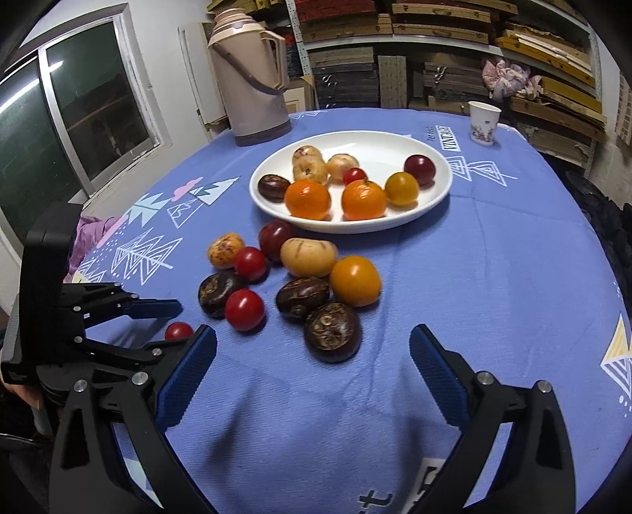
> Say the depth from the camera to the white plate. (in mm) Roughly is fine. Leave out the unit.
349
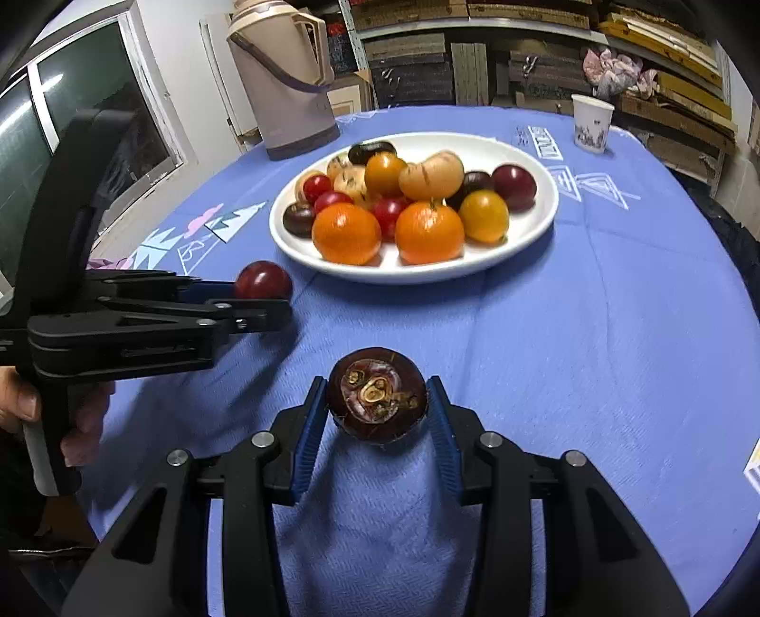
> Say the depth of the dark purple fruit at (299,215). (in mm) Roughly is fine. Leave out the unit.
231
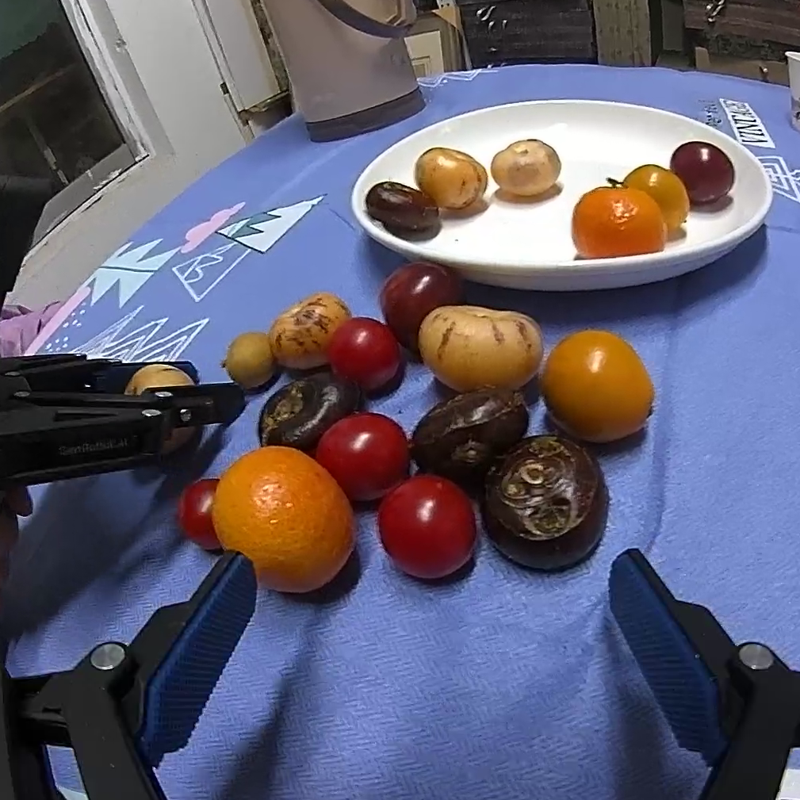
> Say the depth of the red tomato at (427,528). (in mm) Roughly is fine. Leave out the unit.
138
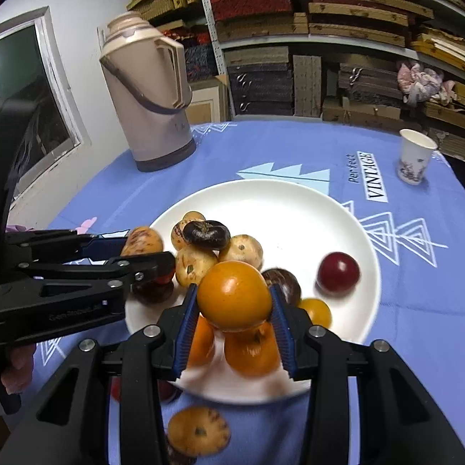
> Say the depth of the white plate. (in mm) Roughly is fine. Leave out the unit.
259
